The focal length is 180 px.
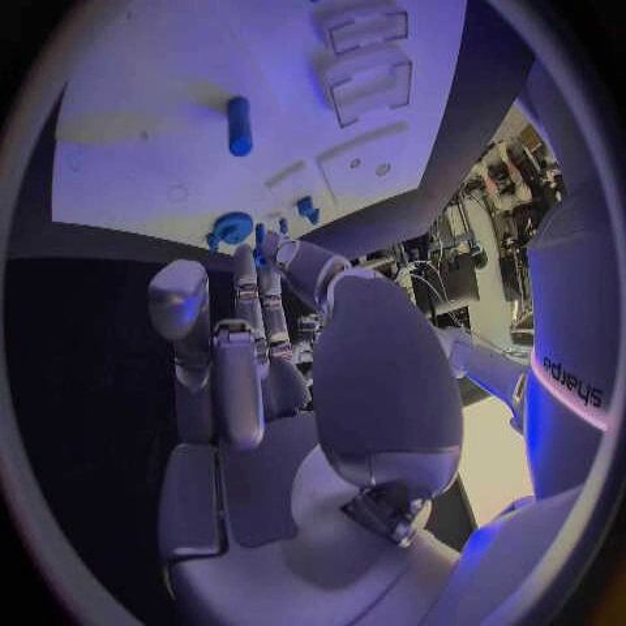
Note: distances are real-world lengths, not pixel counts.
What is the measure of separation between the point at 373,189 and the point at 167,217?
0.311m

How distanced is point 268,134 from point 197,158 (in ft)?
0.228

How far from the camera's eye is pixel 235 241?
26.0 centimetres

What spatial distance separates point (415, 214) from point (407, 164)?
24.4cm

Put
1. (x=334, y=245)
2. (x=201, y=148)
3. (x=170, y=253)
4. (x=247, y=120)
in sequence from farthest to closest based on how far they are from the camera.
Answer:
(x=334, y=245) > (x=170, y=253) > (x=201, y=148) > (x=247, y=120)

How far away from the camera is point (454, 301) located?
3.926ft

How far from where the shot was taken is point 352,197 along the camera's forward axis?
0.269 metres

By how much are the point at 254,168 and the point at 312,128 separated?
2.82 inches

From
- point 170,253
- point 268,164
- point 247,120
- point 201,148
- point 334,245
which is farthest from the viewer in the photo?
point 334,245

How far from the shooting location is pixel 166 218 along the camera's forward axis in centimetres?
17.0

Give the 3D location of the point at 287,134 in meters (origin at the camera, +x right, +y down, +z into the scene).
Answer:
(-0.020, -0.137, 0.136)

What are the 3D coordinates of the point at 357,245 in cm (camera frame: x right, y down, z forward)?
(16.3, -17.5, 54.9)

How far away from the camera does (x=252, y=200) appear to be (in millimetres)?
213

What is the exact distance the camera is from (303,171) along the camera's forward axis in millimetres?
190

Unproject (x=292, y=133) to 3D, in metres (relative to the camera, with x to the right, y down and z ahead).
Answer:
(-0.015, -0.138, 0.136)

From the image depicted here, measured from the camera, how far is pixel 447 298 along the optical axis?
1.220 metres

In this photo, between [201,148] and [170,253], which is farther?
[170,253]

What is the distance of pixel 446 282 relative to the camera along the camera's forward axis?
123.3cm

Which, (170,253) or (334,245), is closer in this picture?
(170,253)

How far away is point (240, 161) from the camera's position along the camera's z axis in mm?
148

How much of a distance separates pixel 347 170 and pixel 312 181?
0.160 feet

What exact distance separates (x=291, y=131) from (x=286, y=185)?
75 mm

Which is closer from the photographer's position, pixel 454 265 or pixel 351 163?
pixel 351 163
